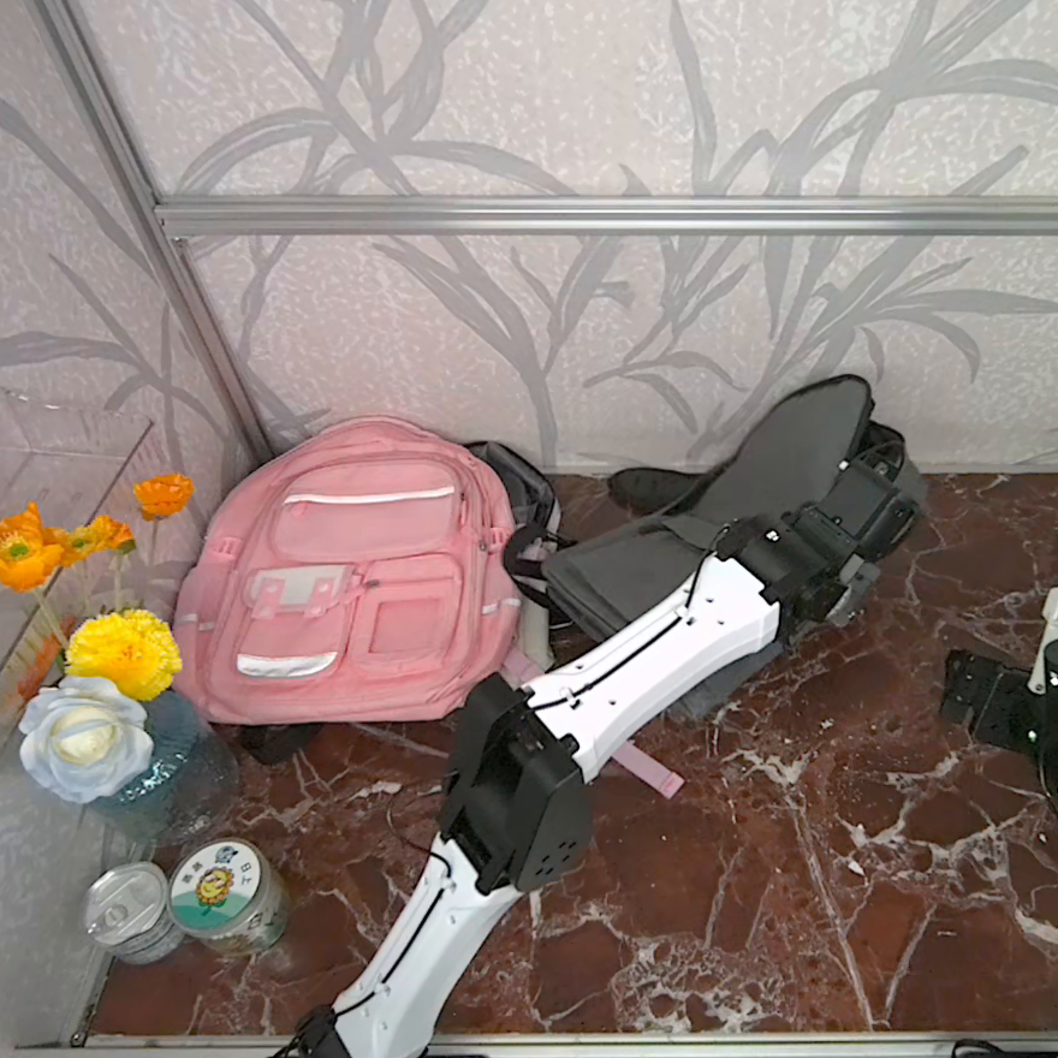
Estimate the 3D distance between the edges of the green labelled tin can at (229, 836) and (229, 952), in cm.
9.9
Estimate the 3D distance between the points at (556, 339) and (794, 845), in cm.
66.1
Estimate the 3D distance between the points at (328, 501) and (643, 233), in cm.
50.6
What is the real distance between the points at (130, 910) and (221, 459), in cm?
57.2
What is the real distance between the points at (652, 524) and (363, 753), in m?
0.419
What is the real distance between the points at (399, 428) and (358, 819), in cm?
51.0
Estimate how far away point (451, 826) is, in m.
0.593
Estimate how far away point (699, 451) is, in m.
1.254
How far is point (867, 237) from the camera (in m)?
1.015
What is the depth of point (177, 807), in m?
0.922
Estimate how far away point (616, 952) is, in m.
0.834
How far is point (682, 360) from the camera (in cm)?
114.2
